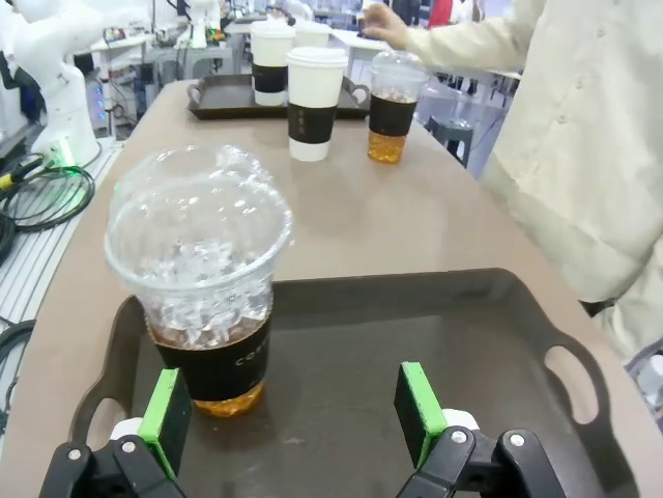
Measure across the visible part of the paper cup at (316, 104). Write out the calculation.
True size ≈ 7.1 cm
Edges: (288, 104), (337, 104)
Apparent size = 337 - 288 = 49 px
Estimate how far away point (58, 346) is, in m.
0.270
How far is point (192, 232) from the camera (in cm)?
14.7
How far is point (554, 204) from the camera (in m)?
0.482
